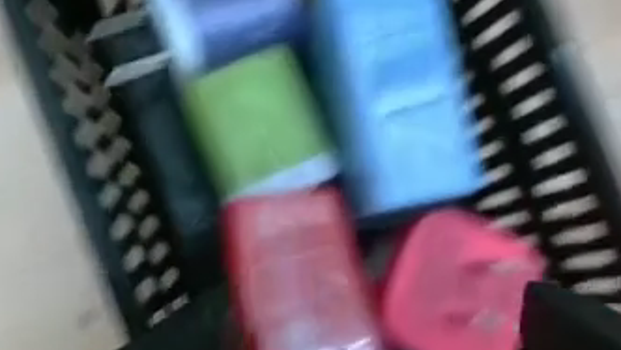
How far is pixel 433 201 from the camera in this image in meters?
0.14

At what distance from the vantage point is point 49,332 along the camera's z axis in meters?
0.16

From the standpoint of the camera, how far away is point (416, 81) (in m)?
0.14

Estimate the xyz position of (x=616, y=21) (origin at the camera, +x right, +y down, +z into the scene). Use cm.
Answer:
(10.5, -5.2, 20.6)

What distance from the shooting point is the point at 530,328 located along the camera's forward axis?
102 millimetres

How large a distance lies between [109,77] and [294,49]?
46 mm

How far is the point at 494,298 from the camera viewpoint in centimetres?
14.1

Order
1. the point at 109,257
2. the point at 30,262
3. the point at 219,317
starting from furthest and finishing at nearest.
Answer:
the point at 30,262 > the point at 109,257 > the point at 219,317

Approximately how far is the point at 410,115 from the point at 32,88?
7.9 centimetres

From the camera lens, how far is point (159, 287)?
0.13 m

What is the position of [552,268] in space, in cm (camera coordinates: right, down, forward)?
(6.3, 2.4, 15.6)

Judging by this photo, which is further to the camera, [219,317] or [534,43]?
[534,43]

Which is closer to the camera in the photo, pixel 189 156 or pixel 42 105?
pixel 42 105

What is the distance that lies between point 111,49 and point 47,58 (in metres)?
0.04

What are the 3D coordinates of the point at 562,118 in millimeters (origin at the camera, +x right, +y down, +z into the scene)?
(61, -14, 146)

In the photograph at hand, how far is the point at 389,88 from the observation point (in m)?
0.14

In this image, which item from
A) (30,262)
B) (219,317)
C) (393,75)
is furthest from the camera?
(30,262)

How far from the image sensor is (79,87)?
133mm

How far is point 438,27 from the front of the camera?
5.64 inches

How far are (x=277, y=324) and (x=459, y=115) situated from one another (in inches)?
2.51

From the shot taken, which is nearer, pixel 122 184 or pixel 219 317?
pixel 219 317

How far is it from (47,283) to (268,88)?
7.8cm

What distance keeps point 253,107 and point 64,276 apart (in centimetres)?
6.9
